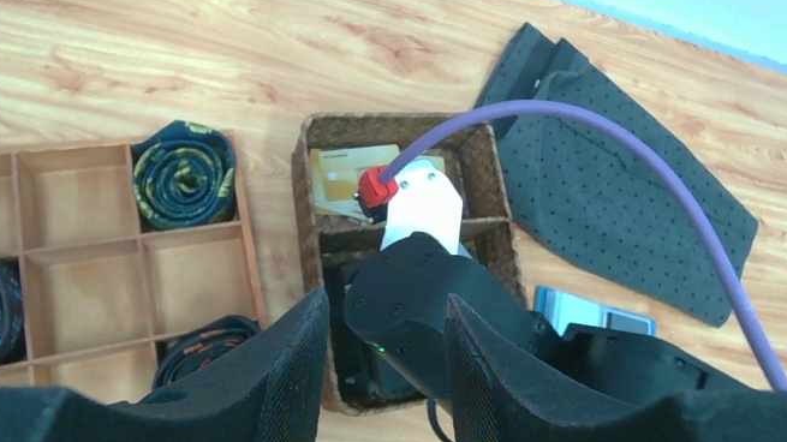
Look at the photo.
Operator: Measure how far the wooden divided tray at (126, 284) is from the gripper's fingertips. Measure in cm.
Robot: 37.3
